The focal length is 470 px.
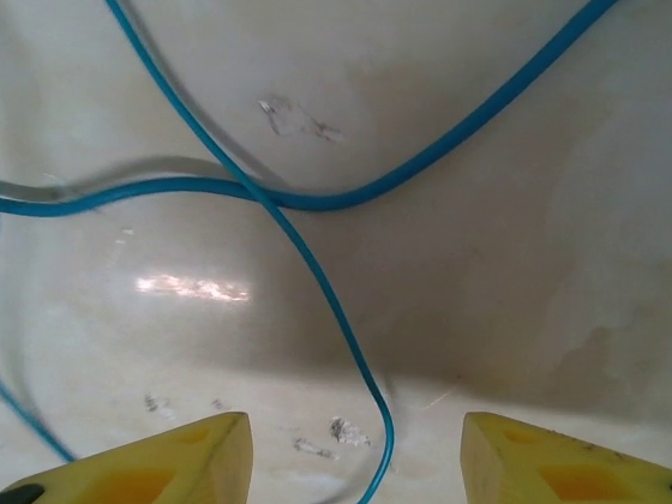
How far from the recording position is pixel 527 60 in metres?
0.079

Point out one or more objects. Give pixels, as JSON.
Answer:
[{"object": "blue cables", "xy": [339, 311]}]

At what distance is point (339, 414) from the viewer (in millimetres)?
109

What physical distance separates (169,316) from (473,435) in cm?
7.0

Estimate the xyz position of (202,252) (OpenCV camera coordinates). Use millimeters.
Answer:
(-28, 0, 101)

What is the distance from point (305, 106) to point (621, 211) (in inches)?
2.41

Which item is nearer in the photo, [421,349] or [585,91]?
[585,91]

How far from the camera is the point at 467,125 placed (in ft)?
0.274

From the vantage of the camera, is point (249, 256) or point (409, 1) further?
point (249, 256)

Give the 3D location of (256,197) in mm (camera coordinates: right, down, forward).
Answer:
(-16, -11, 94)

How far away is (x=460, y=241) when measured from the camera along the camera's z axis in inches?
3.58

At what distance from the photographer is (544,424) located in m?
0.101

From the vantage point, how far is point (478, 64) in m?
0.080

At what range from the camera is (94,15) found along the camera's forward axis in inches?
3.50

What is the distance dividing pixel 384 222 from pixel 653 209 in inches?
1.93

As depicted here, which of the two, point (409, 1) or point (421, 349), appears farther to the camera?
point (421, 349)

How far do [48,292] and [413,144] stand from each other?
9.0 centimetres

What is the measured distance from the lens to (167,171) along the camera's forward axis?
0.097 meters
